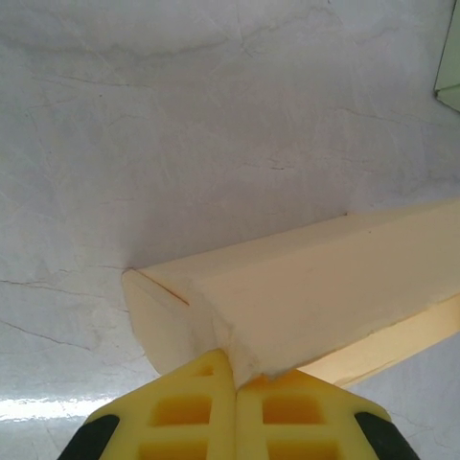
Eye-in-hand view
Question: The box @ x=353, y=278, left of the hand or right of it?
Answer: right

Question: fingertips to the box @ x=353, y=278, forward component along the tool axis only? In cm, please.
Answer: roughly 1.8 cm

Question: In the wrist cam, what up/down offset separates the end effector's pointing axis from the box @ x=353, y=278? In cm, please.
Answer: 1.6 cm up

